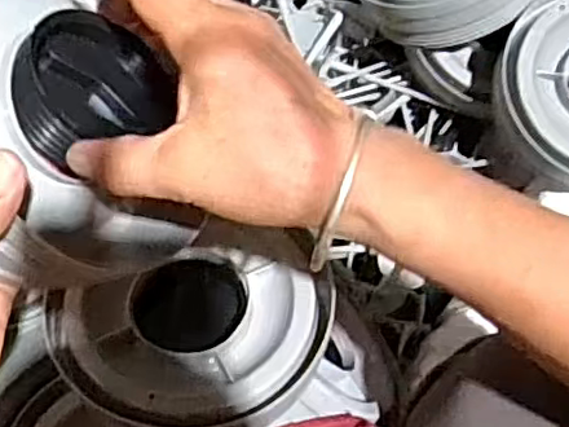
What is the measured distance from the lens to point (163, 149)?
286 mm

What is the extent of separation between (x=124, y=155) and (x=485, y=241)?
13.6cm

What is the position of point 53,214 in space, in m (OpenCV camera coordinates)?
(-0.102, 0.001, 0.334)

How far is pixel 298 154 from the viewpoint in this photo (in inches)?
10.88

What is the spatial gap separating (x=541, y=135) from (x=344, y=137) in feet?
1.170

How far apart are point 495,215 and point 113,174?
142mm

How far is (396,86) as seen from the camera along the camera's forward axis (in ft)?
2.290

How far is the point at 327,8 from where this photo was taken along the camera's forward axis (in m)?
0.696

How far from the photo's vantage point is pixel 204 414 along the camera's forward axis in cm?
39.0

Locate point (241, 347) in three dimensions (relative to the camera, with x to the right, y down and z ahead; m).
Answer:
(-0.026, 0.075, 0.428)

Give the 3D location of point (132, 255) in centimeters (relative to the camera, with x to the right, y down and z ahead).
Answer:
(-7.6, 2.1, 37.8)

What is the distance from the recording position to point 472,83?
0.658 m

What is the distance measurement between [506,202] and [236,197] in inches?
3.85

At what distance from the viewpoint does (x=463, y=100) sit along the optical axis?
0.669 metres

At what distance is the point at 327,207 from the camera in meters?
0.280

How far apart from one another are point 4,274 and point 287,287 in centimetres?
17.5

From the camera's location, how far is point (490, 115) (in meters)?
0.672
